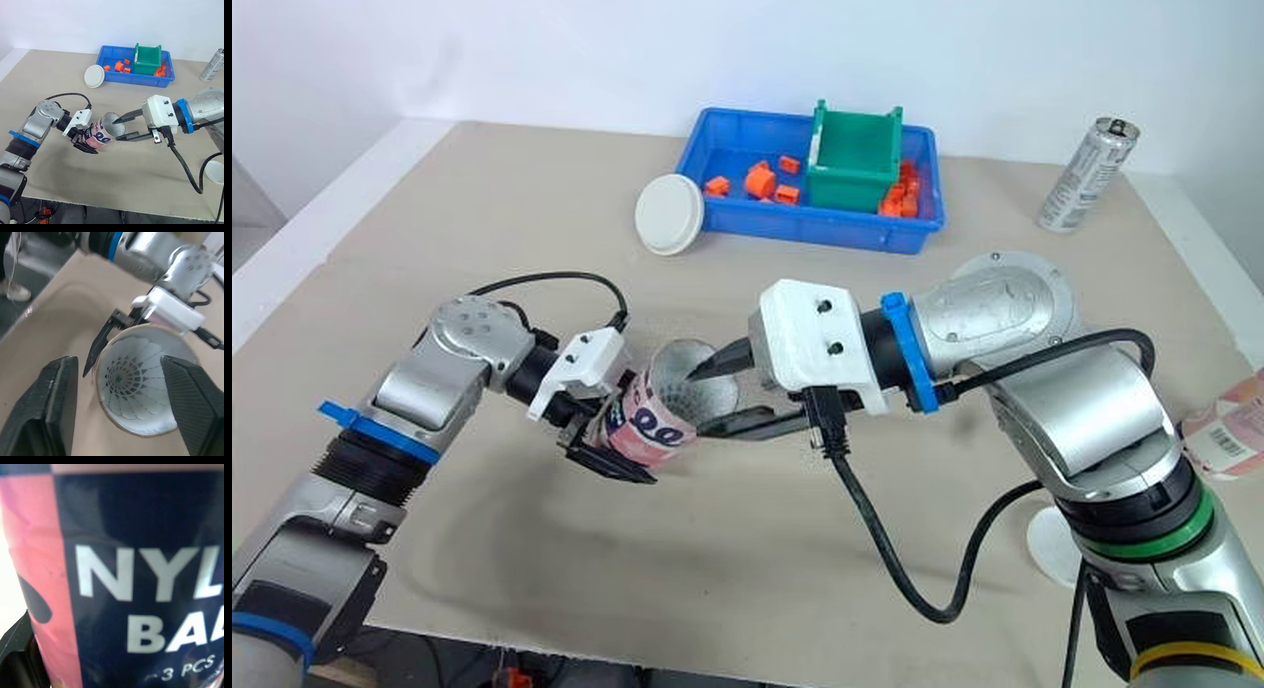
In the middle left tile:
Could you estimate how far the spot at pixel 105,331 is from the camera? (in cm) 20.3
Could you estimate how far the spot at pixel 162,316 is from the camera? (in cm) 14.2
Could you estimate how far the spot at pixel 145,265 is from the camera? (in cm) 21.9
Could you estimate how far the spot at pixel 181,430 is from the camera? (in cm) 8.1
Could you estimate how far the spot at pixel 218,342 is from the camera? (in cm) 16.9
Could you estimate how far the spot at pixel 125,415 is from the camera? (in cm) 13.4
How distant is the spot at pixel 218,342 from the spot at pixel 68,380? (in cm) 15.2
